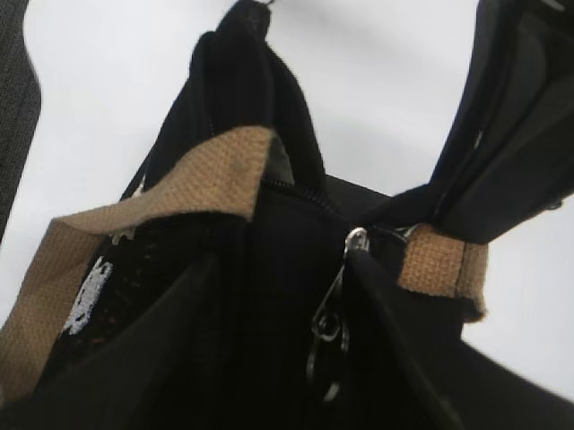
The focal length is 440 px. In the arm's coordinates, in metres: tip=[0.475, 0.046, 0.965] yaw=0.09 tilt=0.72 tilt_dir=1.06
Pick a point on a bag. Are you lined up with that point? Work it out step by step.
Bag: pixel (170, 315)
Going straight down, the gripper lands at: (284, 291)
Gap right in the picture ~ -0.035 m
Gap up in the picture ~ -0.003 m
Picture right, in the arm's axes = (cos(yaw), sin(yaw)) = (cos(0.09), sin(0.09)) = (0.996, 0.090)
Picture up, in the arm's axes = (-sin(yaw), cos(yaw)) = (-0.090, 0.996)
Move = gap right * picture right + gap up * picture up = -0.035 * (0.996, 0.090) + (-0.003) * (-0.090, 0.996) = (-0.035, -0.006) m
Target = tip + move = (0.475, 0.046) + (-0.035, -0.006) = (0.440, 0.040) m
Length of the move = sqrt((-0.035)**2 + (-0.006)**2) = 0.036 m
Lined up (within 0.02 m)? 0.036 >= 0.02, so no
